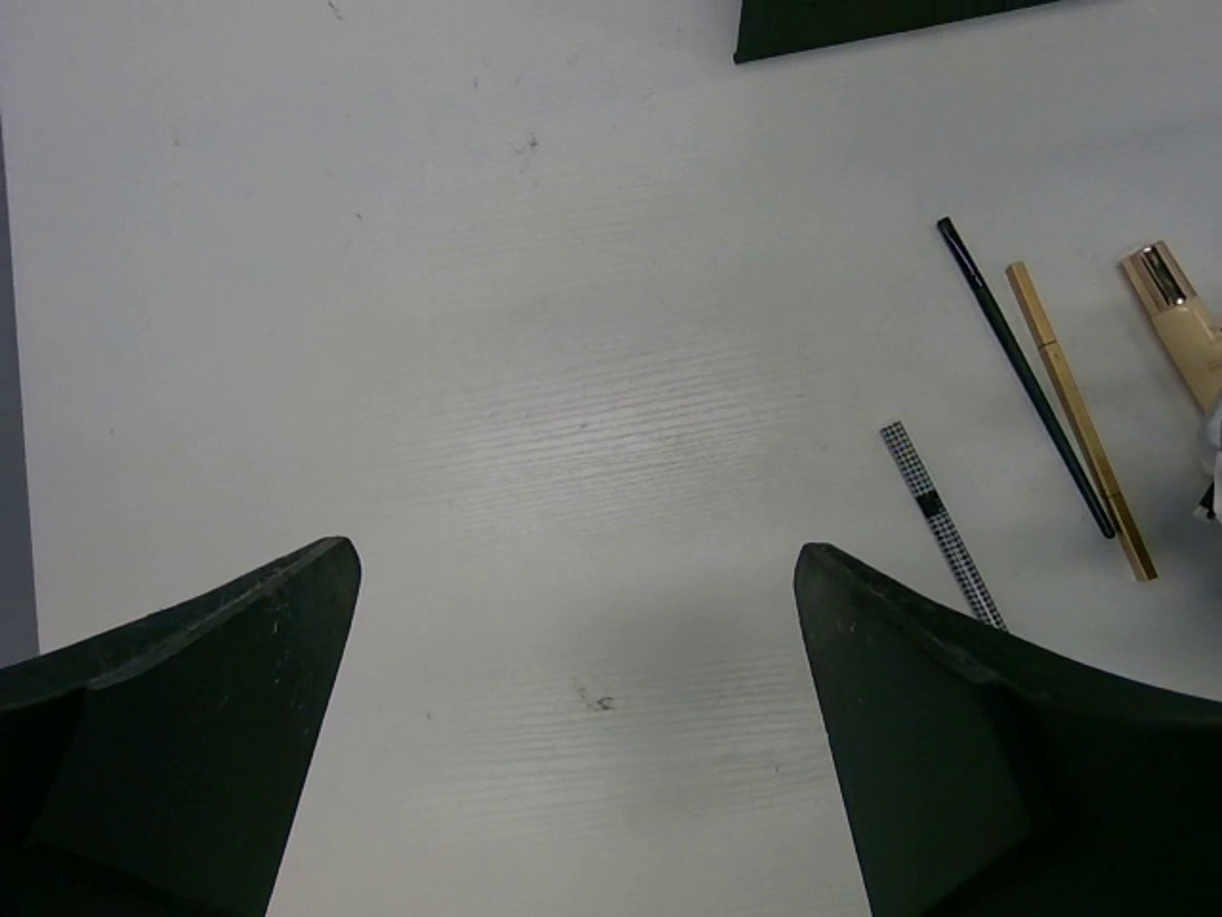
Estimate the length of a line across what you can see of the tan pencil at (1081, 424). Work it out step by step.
Actual size ≈ 15.2 cm
Opposite edges: (1013, 264), (1148, 580)
Size in pixels = √((1148 - 1013)² + (580 - 264)²) = 344 px
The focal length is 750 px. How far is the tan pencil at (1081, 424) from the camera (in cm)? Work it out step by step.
Depth = focal length · actual size / size in pixels = 750 · 15.2 / 344 = 33.1 cm
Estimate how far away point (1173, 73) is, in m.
0.34
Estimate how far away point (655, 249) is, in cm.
36.1
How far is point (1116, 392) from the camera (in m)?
0.33
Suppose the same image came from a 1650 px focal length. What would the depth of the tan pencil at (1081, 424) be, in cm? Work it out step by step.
Depth = focal length · actual size / size in pixels = 1650 · 15.2 / 344 = 72.9 cm
